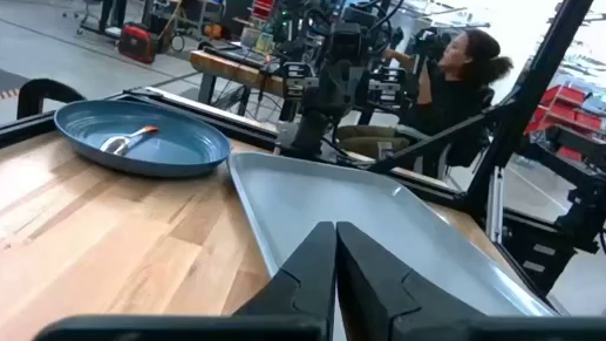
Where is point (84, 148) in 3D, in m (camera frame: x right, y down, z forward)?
(-0.273, -0.028, 0.472)

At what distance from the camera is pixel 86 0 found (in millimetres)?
5296

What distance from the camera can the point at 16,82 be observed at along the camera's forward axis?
124.14 inches

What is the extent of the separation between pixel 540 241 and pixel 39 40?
17.460 feet

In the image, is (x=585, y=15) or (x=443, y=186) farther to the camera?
(x=443, y=186)

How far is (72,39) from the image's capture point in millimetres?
4885

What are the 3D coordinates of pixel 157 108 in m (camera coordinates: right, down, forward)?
(-0.259, -0.111, 0.677)

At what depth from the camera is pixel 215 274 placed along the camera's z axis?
373mm

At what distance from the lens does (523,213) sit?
2.774 ft

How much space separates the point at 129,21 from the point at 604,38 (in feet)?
19.377

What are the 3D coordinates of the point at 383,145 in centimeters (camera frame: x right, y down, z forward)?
(48.0, -14.6, 225.8)

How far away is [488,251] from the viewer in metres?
0.639

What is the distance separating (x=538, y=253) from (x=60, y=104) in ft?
3.139

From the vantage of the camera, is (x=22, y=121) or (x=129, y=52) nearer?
(x=22, y=121)

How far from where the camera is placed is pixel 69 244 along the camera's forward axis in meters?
0.349

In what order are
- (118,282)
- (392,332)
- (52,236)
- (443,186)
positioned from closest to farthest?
(392,332) < (118,282) < (52,236) < (443,186)

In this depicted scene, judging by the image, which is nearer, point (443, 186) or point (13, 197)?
point (13, 197)

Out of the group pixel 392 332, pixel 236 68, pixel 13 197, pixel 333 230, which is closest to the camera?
pixel 392 332

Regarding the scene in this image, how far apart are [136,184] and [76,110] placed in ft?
0.651

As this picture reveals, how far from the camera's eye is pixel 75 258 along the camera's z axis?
1.102 feet

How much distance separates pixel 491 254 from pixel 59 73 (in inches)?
160.85

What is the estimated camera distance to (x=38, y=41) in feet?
14.148

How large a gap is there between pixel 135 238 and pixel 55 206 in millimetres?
93
